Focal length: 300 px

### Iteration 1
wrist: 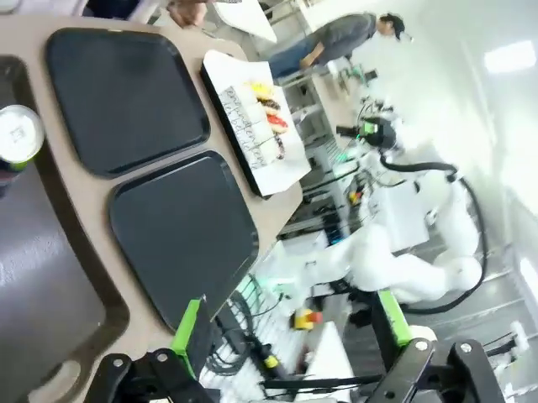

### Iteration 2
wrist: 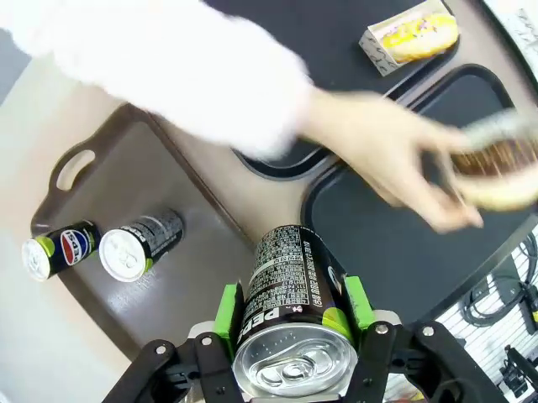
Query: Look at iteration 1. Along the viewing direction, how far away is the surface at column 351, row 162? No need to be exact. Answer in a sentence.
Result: I'd estimate 8 feet.
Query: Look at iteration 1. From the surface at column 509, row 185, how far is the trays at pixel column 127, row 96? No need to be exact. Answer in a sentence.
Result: The distance is about 12 feet.
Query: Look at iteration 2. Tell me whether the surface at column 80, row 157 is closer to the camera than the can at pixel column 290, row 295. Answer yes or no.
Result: no
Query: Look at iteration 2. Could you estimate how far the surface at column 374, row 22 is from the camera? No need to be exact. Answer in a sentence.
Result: The camera is 1 foot from the surface at column 374, row 22.
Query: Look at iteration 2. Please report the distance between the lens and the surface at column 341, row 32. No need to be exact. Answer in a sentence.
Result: It's roughly 1 foot from the lens.
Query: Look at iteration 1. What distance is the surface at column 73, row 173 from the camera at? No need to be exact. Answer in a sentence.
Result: I'd estimate 1 foot.
